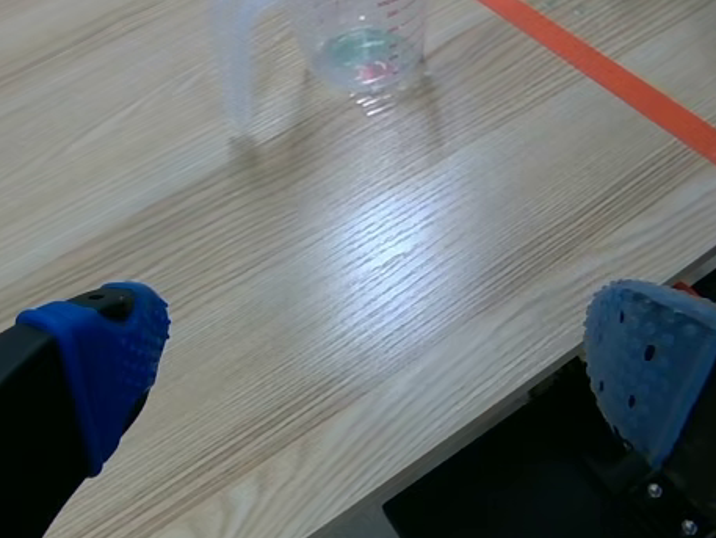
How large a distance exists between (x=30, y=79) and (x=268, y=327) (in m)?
0.275

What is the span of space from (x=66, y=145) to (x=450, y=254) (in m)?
0.252

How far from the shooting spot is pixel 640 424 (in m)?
0.105

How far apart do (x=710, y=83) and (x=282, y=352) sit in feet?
0.919

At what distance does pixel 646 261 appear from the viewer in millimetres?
299

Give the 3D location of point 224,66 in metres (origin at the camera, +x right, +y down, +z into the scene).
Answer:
(-0.072, -0.110, 0.334)

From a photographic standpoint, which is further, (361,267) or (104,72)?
(104,72)

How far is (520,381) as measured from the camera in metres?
0.273

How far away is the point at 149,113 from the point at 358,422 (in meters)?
0.245

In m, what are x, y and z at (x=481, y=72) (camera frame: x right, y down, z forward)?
(0.074, -0.118, 0.377)

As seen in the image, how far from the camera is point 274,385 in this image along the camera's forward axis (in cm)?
28.2

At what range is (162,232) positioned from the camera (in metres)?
0.336

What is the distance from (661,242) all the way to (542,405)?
0.748 feet

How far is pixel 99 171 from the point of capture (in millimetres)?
366

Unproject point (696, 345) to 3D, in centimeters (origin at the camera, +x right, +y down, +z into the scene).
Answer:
(5.0, 1.1, 9.3)

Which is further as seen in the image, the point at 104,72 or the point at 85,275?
the point at 104,72

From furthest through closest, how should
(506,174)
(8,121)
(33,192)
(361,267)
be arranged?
(8,121)
(33,192)
(506,174)
(361,267)

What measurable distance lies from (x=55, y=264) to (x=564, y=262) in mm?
268

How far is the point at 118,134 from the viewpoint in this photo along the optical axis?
0.382 metres

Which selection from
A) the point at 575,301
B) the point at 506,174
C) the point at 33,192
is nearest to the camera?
the point at 575,301

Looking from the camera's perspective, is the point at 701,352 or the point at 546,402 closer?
the point at 701,352

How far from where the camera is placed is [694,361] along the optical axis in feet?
0.306

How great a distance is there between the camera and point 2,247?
0.343m
